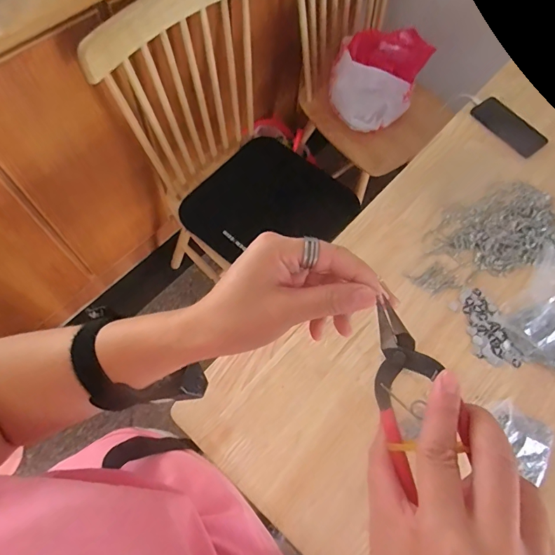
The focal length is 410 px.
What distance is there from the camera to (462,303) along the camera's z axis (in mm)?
676

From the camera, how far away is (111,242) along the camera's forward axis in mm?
1180

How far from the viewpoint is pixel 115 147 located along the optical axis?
94.2 centimetres

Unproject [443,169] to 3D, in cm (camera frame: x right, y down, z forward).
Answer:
(32.4, -21.1, 79.3)

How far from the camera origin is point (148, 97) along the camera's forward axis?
2.886 ft

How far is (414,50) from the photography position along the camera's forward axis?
1116 mm

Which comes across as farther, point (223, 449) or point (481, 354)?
point (481, 354)

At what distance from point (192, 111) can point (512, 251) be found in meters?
0.783

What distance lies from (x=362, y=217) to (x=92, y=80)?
1.777 ft

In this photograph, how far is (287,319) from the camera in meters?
0.249

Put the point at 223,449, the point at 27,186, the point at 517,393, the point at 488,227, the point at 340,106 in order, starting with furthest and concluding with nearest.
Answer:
the point at 340,106 → the point at 27,186 → the point at 488,227 → the point at 517,393 → the point at 223,449

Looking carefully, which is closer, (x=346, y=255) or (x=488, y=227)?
(x=346, y=255)

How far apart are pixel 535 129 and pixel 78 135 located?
966 mm

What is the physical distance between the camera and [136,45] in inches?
30.35

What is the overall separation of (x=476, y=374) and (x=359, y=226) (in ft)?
1.011

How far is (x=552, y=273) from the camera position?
2.166 feet

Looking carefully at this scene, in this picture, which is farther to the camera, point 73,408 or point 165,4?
point 165,4

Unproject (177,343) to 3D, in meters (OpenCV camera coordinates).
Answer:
(-0.065, 0.042, 0.263)

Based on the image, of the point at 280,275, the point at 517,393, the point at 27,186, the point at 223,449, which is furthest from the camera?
the point at 27,186

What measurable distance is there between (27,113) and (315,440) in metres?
0.780

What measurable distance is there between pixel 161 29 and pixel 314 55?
52.1 centimetres

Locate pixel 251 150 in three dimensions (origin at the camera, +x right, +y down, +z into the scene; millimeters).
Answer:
(-69, -345, 1101)

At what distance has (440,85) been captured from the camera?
127.3 cm
